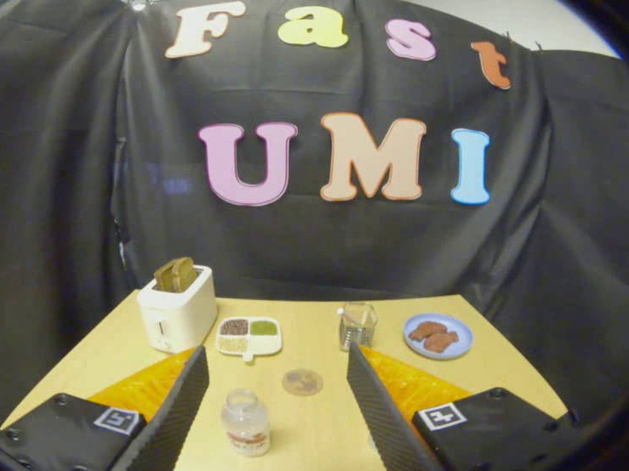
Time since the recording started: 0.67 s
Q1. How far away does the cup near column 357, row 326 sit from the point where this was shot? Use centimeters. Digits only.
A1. 60

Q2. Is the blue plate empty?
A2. No, there are brown pieces of food on the blue plate.

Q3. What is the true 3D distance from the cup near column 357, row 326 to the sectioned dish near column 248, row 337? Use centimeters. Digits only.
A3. 25

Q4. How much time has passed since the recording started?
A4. 0.67 s have passed since the recording started.

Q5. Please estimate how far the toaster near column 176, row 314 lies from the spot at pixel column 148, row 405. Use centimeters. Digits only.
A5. 47

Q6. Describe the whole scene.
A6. A pale wooden table holds a white toaster with bread in it, a sectioned dish, a clear jar, a round brown coaster, a metal mesh container and a blue plate of brown food. Behind it hangs a black cloth with colorful letters spelling "Fast UMI". Two black and orange gripper fingers reach in from the bottom of the view.

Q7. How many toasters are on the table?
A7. There is one toaster on the table.

